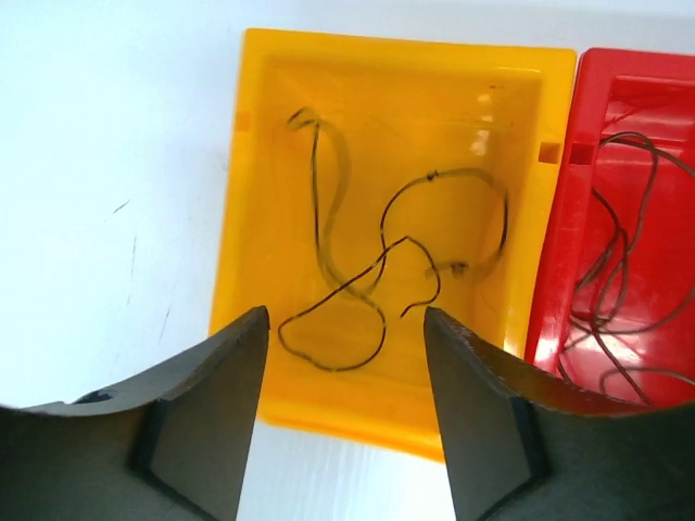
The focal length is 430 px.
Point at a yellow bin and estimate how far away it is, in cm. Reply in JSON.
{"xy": [406, 111], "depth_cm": 20.4}
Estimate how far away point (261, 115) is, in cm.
16.8
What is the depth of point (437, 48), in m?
0.150
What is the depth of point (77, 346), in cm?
27.5
